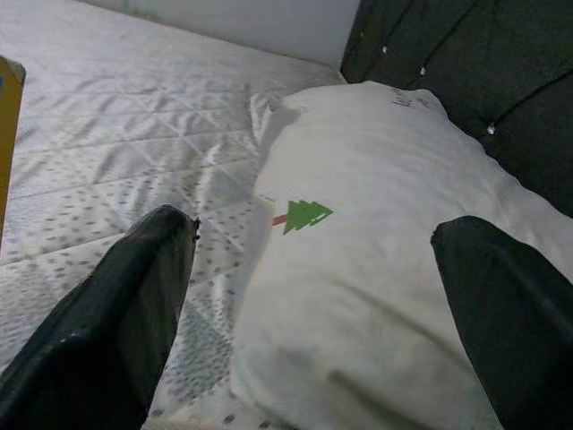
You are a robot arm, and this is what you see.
Say whether the surface at (129, 101) is located less than 130 centimetres from the camera that shot this.
Options: Yes | No
Answer:
Yes
The surface at (505, 46) is how far from the camera?
Options: 51 centimetres | 28 centimetres
Answer:
51 centimetres
Work out how far the surface at (91, 165) is from the camera's viewpoint.
Options: 16 centimetres | 49 centimetres | 28 centimetres | 86 centimetres
Answer:
49 centimetres
which is deeper the surface at (89, 66) or the surface at (473, 243)
Options: the surface at (473, 243) | the surface at (89, 66)
Answer:
the surface at (89, 66)
Judging from the image, how far is the surface at (89, 66) from the surface at (91, 165)?
Options: 68 centimetres | 41 centimetres
Answer:
41 centimetres
depth of the surface at (64, 38)
Options: 23 centimetres | 45 centimetres | 89 centimetres
Answer:
89 centimetres
Tell me the distance from the viewpoint to the surface at (404, 356).
Options: 36 centimetres | 24 centimetres | 16 centimetres
Answer:
24 centimetres
